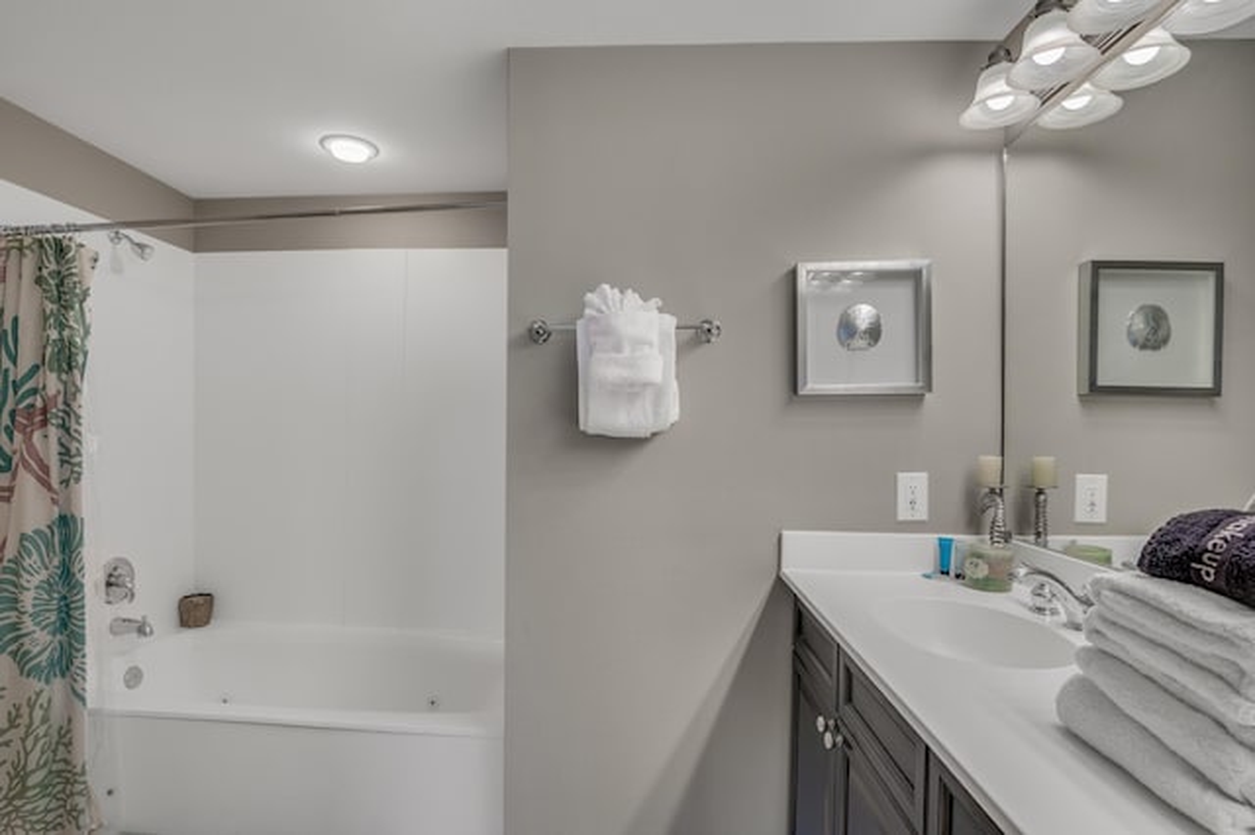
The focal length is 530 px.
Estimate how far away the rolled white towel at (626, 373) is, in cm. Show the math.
Edges: (590, 370), (663, 370)
Actual size ≈ 18.8 cm
Apparent size = 663 - 590 = 73 px
Distance from the camera = focal length · actual size / apparent size = 530 · 18.8 / 73 = 136.5 cm
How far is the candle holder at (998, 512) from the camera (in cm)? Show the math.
Edges: (989, 486), (999, 544)
Actual size ≈ 16.0 cm
Apparent size = √((999 - 989)² + (544 - 486)²) = 59 px
Distance from the camera = focal length · actual size / apparent size = 530 · 16.0 / 59 = 143.7 cm
